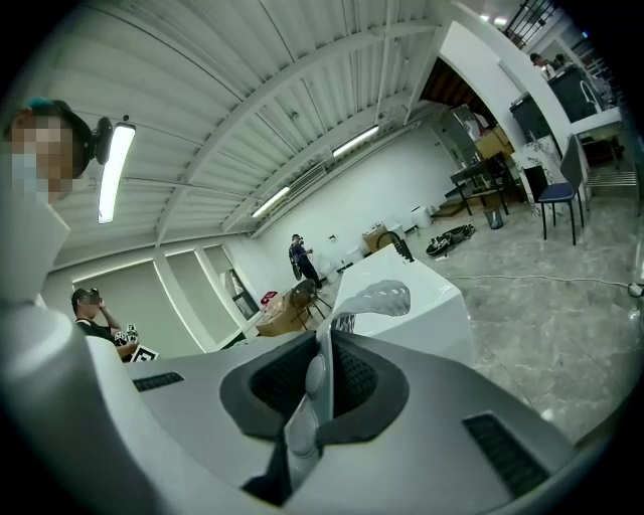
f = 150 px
Which has the larger distance to the camera, the bathtub at pixel (419, 303) or the spot at pixel (226, 280)?
The spot at pixel (226, 280)
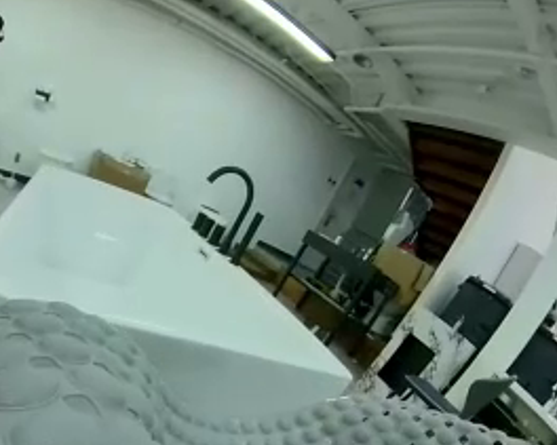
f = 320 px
Which has the larger distance to the camera, the spot at pixel (233, 273) or the spot at pixel (325, 222)?
The spot at pixel (325, 222)
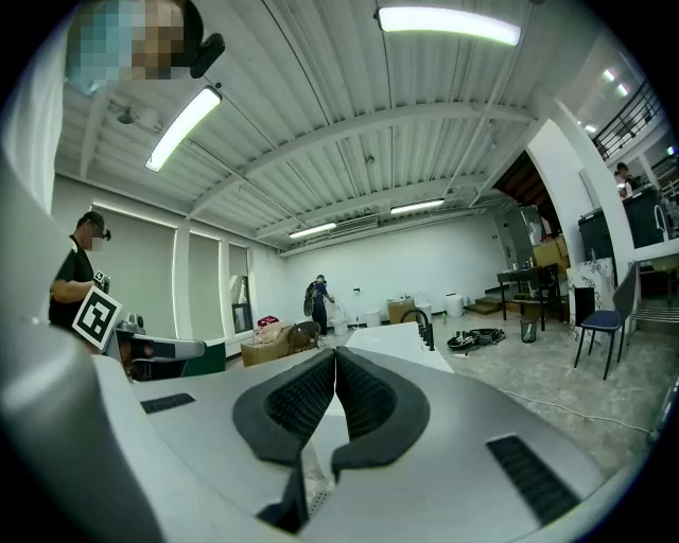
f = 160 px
Which has the larger distance to the camera, the tub at pixel (387, 340) or the spot at pixel (284, 322)?
The spot at pixel (284, 322)
